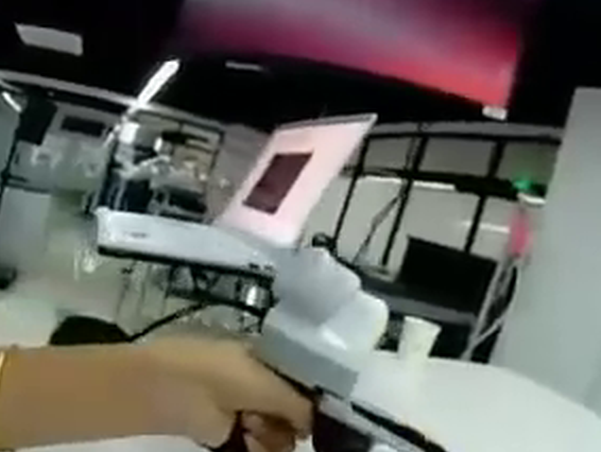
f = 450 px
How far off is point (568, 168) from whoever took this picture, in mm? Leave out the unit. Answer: 2654
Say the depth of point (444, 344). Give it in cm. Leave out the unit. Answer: 288.8
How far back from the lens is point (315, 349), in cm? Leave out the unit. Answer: 24.8
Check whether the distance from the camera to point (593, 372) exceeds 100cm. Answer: Yep.
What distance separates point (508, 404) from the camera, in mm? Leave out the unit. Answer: 705
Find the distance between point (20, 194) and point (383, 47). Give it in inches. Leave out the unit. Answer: 136.5
